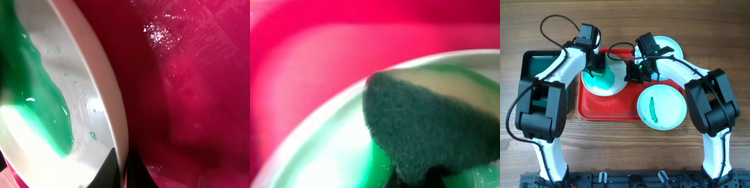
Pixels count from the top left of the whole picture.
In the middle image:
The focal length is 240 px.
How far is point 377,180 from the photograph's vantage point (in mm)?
103

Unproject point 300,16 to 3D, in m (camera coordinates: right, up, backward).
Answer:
(-0.030, 0.031, -0.103)

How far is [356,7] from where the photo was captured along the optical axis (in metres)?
0.101

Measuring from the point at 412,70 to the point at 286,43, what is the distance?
53mm

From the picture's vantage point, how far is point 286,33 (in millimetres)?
106

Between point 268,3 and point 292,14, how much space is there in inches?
0.44

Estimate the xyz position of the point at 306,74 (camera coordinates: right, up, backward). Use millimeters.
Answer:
(-28, 8, -108)

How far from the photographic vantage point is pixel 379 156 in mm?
103

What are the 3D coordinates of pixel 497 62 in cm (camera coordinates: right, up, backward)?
(5.4, 1.4, -10.0)

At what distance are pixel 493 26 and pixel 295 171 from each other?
106 millimetres

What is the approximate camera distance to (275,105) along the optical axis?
0.111 m

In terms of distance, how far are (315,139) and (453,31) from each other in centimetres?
7.5

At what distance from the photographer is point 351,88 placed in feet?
0.349

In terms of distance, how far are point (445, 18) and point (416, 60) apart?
0.022 metres

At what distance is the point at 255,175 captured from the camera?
11.1cm

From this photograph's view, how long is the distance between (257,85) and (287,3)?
0.036 metres

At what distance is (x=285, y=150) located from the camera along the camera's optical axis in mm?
110

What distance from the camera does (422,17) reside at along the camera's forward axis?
101 mm
